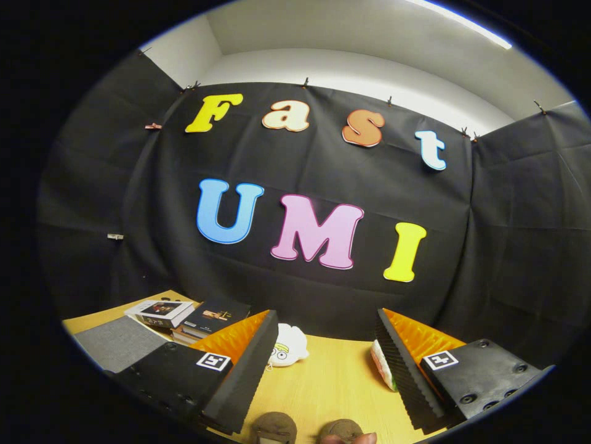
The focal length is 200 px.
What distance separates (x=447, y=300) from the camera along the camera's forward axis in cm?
79.3

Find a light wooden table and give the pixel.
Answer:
[332, 385]

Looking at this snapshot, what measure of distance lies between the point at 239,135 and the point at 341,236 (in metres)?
0.78

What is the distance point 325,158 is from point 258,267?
64.5 centimetres

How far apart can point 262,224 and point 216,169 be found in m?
0.41

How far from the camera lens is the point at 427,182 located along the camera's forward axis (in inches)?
34.27

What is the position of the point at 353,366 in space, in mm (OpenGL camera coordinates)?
(157, -533, -469)

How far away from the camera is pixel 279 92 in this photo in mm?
960

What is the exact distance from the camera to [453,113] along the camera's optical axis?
98.7cm

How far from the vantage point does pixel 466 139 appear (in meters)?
0.89

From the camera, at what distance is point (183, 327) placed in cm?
44.7

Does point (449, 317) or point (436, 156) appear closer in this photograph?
point (449, 317)

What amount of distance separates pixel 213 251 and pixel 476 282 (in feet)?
4.33

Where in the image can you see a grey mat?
(116, 345)

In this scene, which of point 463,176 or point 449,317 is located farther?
point 463,176

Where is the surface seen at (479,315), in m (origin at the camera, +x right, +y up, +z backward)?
(0.842, -0.512, -0.549)

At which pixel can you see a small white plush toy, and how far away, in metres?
(289, 347), 0.478 metres

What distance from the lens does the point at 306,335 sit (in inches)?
26.68

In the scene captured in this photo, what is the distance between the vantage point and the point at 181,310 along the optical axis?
0.54 meters
